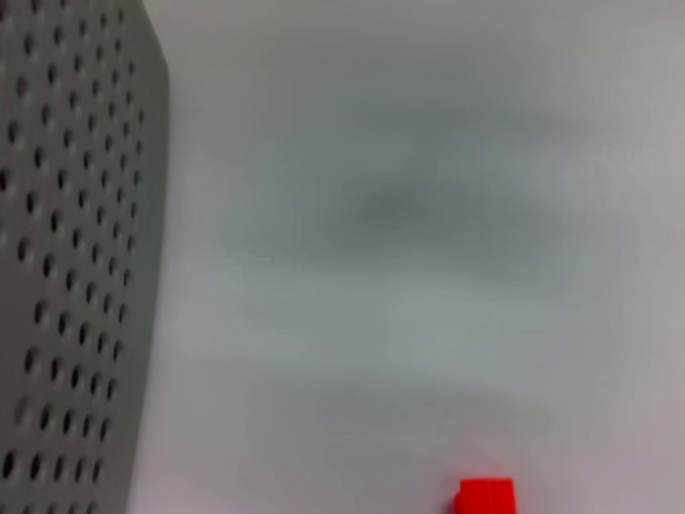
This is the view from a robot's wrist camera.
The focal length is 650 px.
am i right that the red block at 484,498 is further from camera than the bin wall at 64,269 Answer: yes
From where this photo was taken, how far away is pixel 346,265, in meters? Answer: 0.221 m
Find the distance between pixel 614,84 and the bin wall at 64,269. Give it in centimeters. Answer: 19.7 cm
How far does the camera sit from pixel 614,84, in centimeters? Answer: 23.8 cm
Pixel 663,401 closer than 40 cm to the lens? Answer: yes
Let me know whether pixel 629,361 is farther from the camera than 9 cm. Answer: yes
